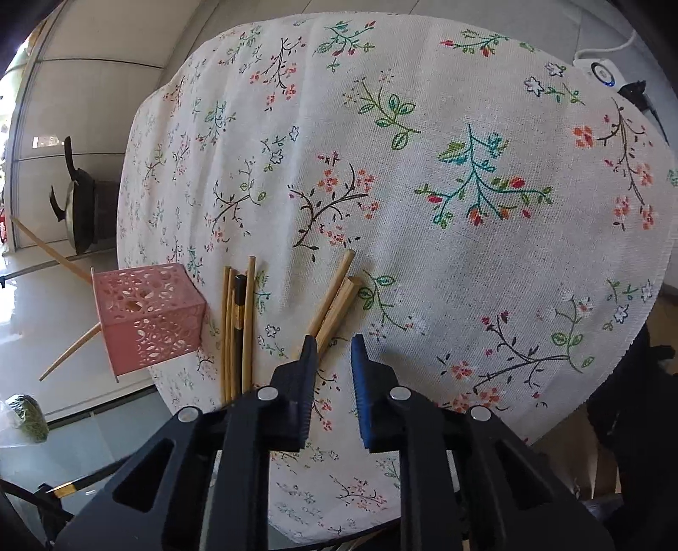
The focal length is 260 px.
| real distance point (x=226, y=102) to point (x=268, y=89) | 2.0 inches |
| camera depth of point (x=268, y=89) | 5.5 inches |
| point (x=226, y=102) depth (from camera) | 6.4 inches |
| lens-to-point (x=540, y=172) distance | 2.9 inches |
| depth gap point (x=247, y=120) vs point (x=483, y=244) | 2.3 inches |
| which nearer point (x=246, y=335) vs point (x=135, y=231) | point (x=246, y=335) |
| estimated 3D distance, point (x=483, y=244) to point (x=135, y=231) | 17.1 inches |
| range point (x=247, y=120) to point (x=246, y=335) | 6.2 inches |
